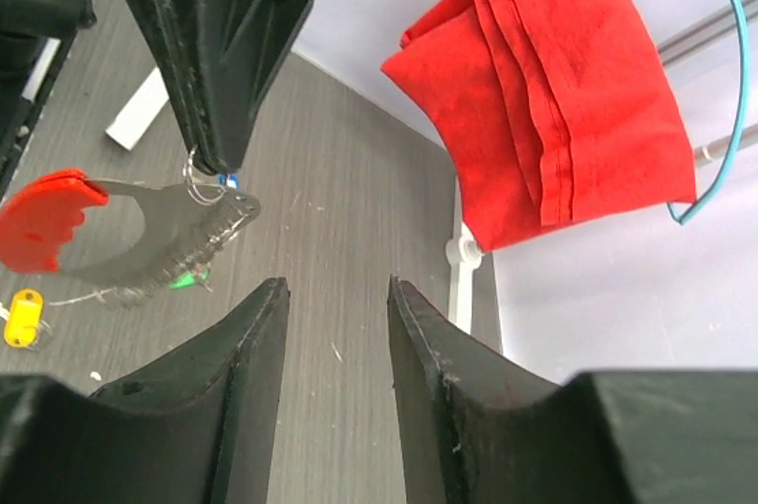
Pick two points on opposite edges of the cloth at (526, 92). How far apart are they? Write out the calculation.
Actual size: about 25.3 cm
Opposite edges: (440, 133), (647, 36)
Size in pixels = sqrt((647 - 440)^2 + (133 - 36)^2) = 229 px
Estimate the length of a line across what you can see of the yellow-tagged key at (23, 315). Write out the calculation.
Actual size: about 4.7 cm
Opposite edges: (19, 346), (27, 289)
Size in pixels = sqrt((27 - 19)^2 + (346 - 289)^2) = 58 px
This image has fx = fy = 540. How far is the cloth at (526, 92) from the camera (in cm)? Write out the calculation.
Depth = focal length * actual size / size in pixels = 540 * 25.3 / 229 = 59.7 cm
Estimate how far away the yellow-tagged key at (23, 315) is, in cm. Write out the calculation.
Depth = focal length * actual size / size in pixels = 540 * 4.7 / 58 = 43.8 cm
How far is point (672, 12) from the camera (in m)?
0.762
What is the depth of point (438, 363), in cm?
8.5
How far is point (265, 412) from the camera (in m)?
0.105
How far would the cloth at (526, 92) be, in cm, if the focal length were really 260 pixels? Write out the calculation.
Depth = focal length * actual size / size in pixels = 260 * 25.3 / 229 = 28.7 cm
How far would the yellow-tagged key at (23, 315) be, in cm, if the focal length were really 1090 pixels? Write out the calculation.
Depth = focal length * actual size / size in pixels = 1090 * 4.7 / 58 = 88.3 cm
